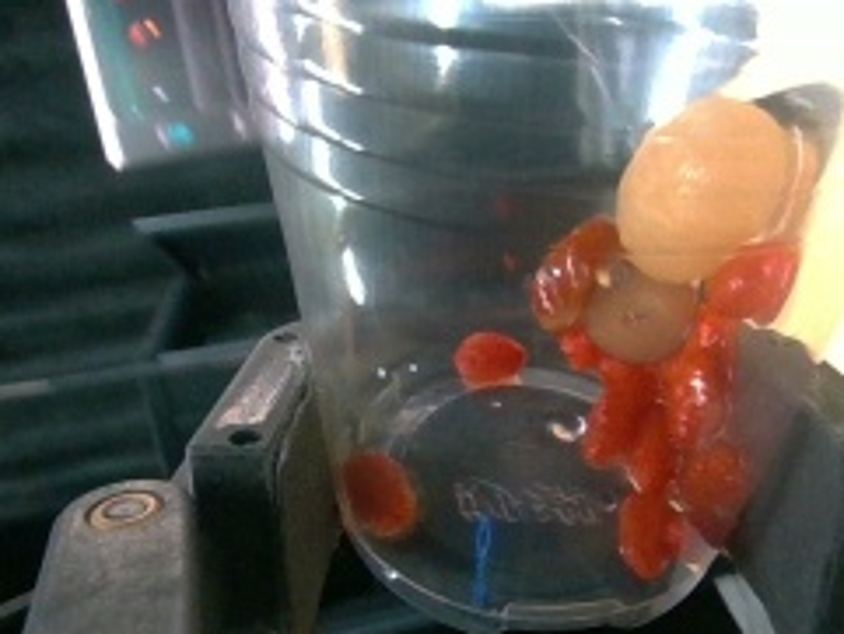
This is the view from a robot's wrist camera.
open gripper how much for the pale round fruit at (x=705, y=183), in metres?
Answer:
0.015
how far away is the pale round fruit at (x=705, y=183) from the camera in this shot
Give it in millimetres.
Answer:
62
